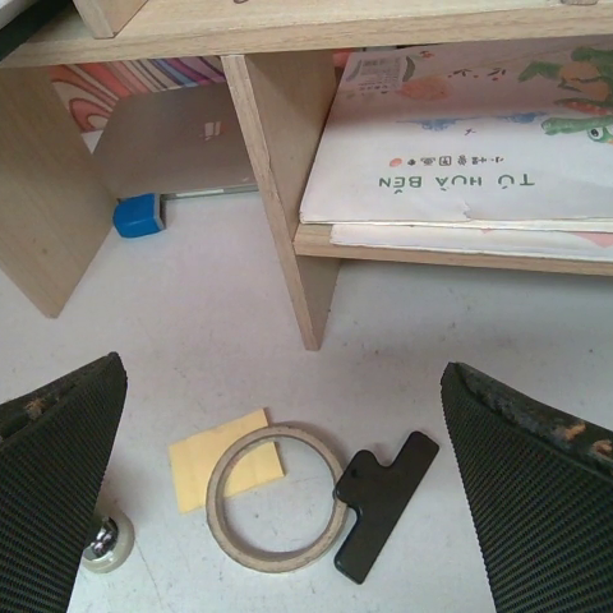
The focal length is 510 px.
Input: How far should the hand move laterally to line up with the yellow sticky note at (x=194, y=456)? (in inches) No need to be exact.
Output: 3 inches to the left
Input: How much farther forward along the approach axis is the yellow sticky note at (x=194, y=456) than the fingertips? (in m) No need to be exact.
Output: 0.07 meters
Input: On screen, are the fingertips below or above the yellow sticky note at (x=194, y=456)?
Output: above
